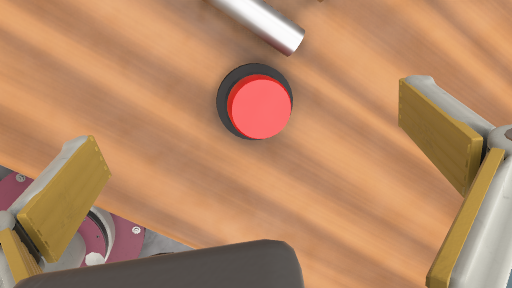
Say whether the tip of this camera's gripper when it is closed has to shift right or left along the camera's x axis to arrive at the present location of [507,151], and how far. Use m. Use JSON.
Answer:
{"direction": "right", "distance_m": 0.077}

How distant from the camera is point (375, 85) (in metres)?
0.337

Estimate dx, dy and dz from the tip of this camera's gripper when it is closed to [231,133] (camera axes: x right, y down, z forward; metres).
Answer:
(-0.018, -0.002, 0.154)

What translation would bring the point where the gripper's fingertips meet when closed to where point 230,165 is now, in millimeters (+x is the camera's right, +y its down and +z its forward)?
(-19, 27, 163)

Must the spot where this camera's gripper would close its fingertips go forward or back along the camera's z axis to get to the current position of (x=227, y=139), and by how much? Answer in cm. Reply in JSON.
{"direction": "forward", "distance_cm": 15.5}

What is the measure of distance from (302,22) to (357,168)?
152 millimetres

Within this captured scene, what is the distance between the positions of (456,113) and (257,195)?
243 mm

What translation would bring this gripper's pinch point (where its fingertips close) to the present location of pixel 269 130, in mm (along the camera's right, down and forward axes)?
(16, -4, 119)

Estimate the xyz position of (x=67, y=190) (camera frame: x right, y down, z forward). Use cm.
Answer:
(-7.7, 1.9, 14.5)

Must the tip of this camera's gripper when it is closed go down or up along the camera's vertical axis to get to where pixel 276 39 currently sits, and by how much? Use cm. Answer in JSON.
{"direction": "up", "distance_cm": 7.5}

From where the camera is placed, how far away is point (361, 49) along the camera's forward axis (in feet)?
1.064

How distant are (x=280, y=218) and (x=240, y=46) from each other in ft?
0.564

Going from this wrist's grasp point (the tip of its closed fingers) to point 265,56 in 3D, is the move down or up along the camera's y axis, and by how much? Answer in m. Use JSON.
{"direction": "up", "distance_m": 0.069}

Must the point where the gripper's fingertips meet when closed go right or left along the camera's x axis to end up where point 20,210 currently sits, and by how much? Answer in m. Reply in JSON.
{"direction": "left", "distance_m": 0.080}

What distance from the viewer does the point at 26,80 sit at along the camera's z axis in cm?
28.6

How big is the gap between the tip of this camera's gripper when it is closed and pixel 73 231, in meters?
0.086

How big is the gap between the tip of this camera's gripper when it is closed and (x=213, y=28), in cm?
15.7

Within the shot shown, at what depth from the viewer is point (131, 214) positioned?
1.093 feet

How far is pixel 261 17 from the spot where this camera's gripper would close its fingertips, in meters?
0.134

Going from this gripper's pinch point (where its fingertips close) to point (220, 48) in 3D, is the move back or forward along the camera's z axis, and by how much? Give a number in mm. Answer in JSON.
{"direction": "forward", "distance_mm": 131}
